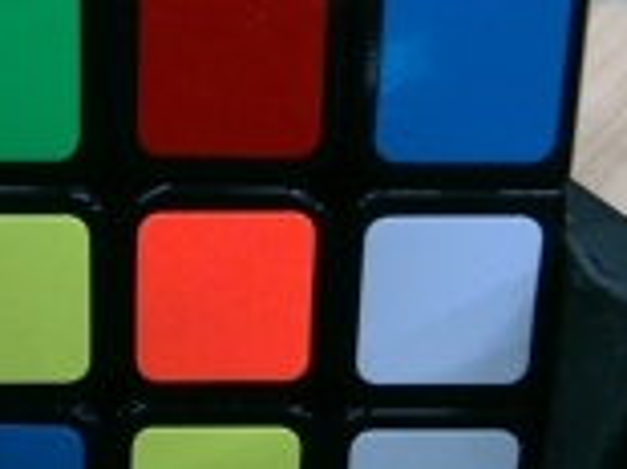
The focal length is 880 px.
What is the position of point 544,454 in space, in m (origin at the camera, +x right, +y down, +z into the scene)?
(0.021, 0.021, 0.092)

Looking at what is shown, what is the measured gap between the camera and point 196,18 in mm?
75

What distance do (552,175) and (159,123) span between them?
3.6 cm

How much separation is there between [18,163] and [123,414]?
0.03 metres

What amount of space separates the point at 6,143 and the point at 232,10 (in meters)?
0.02

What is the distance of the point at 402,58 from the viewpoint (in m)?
0.08

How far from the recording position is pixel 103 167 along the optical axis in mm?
77

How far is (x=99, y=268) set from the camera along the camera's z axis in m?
0.08

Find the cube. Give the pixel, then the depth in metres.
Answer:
[228, 297], 0.082 metres

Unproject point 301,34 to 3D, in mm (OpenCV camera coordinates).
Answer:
(-1, -17, 77)

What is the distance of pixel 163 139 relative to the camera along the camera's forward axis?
7.8 cm

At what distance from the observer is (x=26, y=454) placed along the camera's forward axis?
0.08 meters

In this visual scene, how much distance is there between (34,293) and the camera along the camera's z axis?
0.08 metres

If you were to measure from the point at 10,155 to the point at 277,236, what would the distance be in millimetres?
25

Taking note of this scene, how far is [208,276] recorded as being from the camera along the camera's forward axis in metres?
0.08
